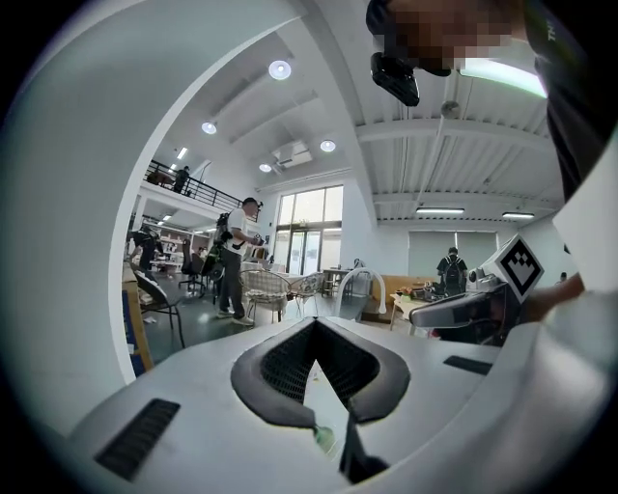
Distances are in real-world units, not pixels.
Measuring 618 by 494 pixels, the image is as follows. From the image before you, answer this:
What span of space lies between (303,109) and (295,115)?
34.4 centimetres

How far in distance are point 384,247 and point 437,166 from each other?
3015mm

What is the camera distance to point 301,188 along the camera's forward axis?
604.6 cm

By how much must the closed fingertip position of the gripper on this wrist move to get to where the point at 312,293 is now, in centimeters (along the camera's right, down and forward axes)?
(-0.2, 55.0, 164.9)

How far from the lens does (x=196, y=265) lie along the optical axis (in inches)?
103.71

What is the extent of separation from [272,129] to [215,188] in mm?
3038

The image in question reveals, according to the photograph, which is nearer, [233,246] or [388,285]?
[233,246]

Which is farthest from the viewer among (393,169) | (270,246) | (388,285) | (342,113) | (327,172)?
(270,246)

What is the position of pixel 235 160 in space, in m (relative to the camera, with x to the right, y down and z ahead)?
(-3.168, -3.504, 5.147)

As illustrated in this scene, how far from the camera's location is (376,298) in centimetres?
411.4

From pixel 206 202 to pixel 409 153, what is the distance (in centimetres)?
610.0

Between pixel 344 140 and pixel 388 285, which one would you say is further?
pixel 388 285

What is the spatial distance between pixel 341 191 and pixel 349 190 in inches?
16.70

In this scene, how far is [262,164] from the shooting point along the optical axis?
514.7 centimetres

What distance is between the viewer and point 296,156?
16.170 feet

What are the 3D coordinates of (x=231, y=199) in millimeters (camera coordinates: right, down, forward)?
(-3295, -1887, 5403)

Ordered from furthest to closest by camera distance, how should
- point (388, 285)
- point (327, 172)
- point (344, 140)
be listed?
point (327, 172), point (388, 285), point (344, 140)

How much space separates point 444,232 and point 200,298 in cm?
645.0

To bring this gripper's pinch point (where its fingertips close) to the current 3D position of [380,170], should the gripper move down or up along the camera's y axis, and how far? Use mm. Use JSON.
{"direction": "up", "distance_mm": 1378}

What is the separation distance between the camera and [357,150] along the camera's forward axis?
163.5 centimetres

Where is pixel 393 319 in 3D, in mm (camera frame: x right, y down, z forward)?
(1333, 1224, 2061)

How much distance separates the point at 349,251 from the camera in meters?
4.934

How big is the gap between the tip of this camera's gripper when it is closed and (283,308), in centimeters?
159.0

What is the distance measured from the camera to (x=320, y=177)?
5.319 meters

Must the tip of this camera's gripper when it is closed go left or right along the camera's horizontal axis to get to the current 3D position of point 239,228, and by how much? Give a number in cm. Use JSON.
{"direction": "left", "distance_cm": 86.2}

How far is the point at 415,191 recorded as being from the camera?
2614 mm

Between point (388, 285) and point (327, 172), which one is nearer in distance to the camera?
point (388, 285)
